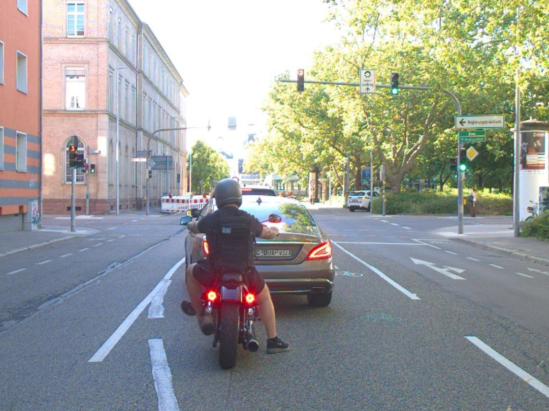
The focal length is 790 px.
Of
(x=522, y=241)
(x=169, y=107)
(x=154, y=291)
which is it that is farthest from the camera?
(x=169, y=107)

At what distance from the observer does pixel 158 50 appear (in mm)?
69673

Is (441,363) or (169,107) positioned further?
(169,107)

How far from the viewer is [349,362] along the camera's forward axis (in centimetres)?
725

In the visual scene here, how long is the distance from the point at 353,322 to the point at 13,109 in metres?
21.3

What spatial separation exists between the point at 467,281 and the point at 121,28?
43.3 m

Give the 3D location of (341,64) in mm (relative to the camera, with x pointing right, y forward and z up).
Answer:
(4362, 51691, 8775)

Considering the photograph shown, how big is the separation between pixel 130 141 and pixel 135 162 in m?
2.90

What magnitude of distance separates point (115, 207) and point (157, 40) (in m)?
20.0

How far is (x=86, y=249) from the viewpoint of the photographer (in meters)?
21.5

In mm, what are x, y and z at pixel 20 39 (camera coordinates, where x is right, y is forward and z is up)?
(-9113, 28397, 5696)

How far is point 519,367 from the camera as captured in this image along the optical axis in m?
7.12

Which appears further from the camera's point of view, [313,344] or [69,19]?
[69,19]

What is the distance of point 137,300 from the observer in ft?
37.6

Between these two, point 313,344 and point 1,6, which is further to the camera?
point 1,6

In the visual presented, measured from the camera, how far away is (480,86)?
50.6m

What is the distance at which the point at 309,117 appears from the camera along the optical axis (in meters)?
71.2

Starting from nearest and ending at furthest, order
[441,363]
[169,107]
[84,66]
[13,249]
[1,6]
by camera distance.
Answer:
[441,363]
[13,249]
[1,6]
[84,66]
[169,107]

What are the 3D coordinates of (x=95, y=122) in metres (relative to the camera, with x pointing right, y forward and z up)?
(-10.83, 48.01, 4.81)

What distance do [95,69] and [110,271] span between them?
3442 centimetres

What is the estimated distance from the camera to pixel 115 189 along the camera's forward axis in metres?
51.2

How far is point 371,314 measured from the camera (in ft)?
32.7

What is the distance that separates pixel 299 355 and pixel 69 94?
43584mm
